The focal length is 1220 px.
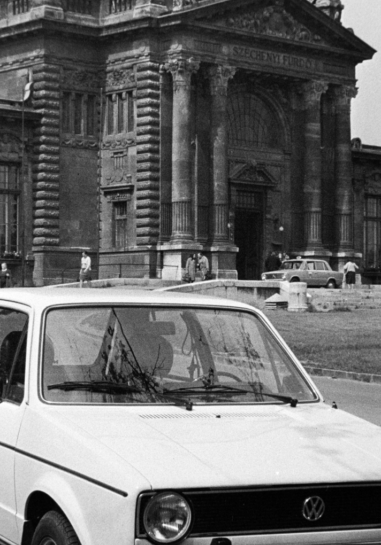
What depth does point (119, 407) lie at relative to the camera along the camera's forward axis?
21.4 feet

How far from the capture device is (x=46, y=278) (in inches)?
1970

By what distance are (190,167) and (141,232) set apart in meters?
3.36

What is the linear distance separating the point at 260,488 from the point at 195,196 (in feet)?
147

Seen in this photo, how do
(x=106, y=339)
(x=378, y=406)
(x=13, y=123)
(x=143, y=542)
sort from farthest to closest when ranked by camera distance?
(x=13, y=123)
(x=378, y=406)
(x=106, y=339)
(x=143, y=542)

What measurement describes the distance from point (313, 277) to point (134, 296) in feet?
140

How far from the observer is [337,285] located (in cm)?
5014

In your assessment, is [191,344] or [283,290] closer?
[191,344]

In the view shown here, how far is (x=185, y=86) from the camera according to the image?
49.0 m

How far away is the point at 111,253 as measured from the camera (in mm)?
50879

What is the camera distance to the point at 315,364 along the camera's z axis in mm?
22011

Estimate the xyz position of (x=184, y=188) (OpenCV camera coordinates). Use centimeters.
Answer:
(-23, -340, 4936)

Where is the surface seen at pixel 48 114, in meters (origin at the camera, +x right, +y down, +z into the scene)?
(-5.81, -6.48, 50.14)

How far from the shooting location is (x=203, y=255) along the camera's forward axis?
49548mm

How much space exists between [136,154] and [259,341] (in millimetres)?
43011

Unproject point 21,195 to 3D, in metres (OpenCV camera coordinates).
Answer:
(-7.04, -3.21, 50.82)

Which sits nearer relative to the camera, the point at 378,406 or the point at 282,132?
the point at 378,406

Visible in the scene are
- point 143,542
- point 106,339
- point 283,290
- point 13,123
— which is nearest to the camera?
point 143,542

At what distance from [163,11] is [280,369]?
143ft

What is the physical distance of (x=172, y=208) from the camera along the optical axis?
163 ft

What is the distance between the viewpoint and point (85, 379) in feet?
22.1

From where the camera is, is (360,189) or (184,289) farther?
(360,189)

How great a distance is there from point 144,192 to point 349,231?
10845 mm
